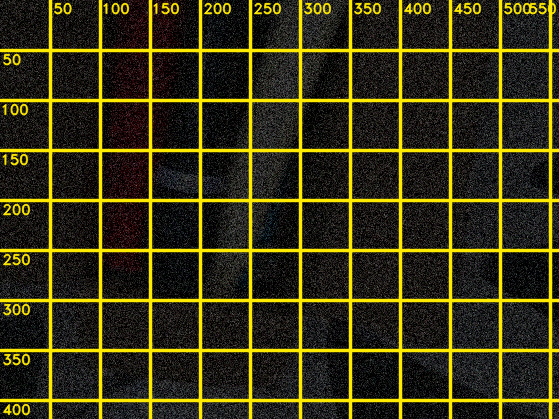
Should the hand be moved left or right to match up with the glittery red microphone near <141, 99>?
left
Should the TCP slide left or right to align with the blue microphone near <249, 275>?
right
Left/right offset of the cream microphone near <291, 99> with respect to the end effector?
51 mm right
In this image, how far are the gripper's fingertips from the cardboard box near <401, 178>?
approx. 181 mm
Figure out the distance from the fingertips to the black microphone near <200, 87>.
approx. 170 mm
